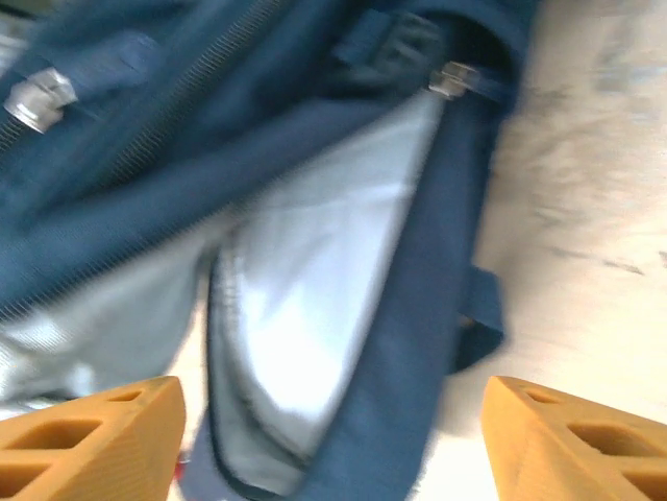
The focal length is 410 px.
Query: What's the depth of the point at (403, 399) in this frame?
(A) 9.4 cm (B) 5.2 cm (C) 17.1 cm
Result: (C)
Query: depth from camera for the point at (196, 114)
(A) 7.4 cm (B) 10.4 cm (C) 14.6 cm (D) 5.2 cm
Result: (C)
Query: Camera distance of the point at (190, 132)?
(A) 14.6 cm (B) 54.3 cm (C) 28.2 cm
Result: (A)
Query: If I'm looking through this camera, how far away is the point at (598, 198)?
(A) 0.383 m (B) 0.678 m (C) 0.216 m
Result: (C)
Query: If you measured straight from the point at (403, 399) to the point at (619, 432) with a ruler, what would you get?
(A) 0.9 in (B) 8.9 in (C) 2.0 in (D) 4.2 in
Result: (D)
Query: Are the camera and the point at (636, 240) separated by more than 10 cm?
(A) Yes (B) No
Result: (A)
